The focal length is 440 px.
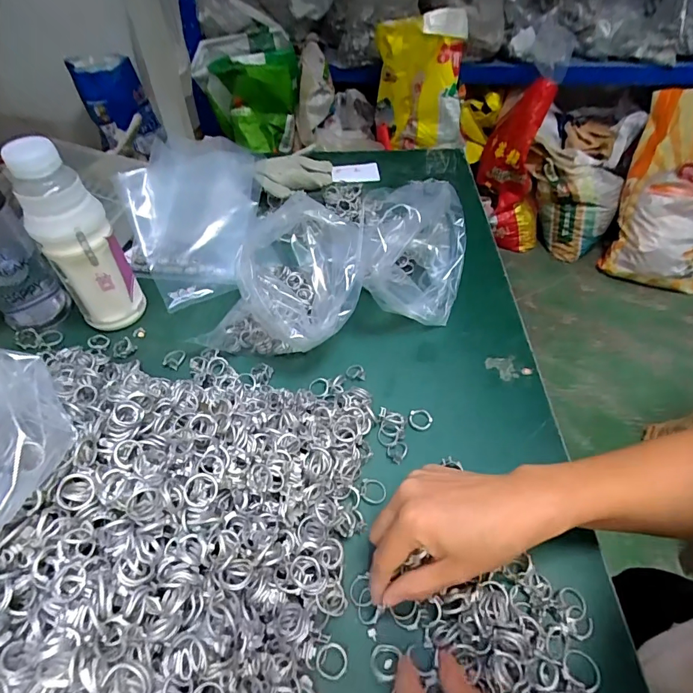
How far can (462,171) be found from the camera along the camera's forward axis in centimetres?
73.3

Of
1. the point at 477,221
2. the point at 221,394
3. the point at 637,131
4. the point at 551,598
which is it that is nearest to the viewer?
the point at 551,598

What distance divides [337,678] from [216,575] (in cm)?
10.7

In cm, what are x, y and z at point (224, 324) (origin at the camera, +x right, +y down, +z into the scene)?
(-13.5, -2.4, 49.0)

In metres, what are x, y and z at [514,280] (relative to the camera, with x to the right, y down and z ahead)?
(0.639, -0.251, 1.692)

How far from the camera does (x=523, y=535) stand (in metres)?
0.265

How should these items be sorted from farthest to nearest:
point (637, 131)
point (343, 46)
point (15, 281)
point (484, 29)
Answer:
1. point (637, 131)
2. point (343, 46)
3. point (484, 29)
4. point (15, 281)

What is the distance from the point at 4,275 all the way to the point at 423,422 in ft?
1.435

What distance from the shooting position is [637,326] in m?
1.525

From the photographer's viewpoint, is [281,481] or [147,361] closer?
[281,481]

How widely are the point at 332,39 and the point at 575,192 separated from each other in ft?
3.315

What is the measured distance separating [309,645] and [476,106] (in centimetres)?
177.3

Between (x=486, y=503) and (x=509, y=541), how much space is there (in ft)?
0.078

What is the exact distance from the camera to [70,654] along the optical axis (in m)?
0.233

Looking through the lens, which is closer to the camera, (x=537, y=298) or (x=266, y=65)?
(x=266, y=65)

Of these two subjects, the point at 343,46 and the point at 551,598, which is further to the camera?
the point at 343,46

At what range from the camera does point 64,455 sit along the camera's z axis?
0.298 metres

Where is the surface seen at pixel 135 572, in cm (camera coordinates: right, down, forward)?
(-12.6, 13.5, 26.4)

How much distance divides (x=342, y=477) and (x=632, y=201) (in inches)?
69.19

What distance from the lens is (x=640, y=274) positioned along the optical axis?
1.633 metres

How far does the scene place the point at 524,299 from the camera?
63.02 inches

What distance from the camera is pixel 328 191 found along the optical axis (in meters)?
0.664

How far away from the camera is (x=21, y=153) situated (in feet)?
1.197
